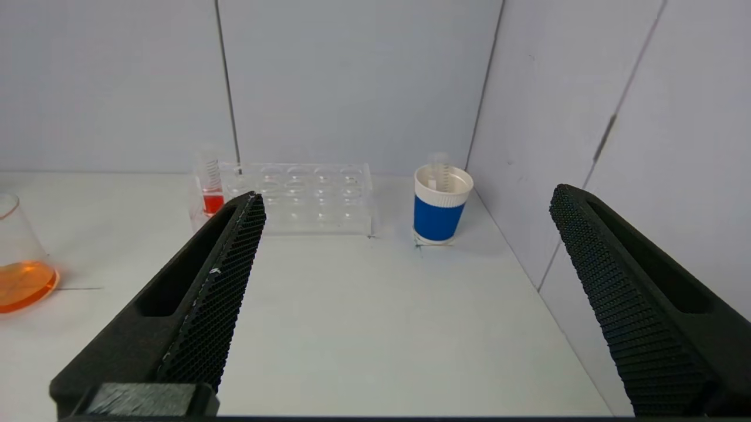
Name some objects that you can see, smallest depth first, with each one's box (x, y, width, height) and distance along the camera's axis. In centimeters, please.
1. clear plastic tube: [195, 147, 29, 69]; 45.8 cm
2. blue paper cup: [413, 165, 60, 79]; 49.1 cm
3. clear plastic tube: [428, 152, 23, 40]; 52.2 cm

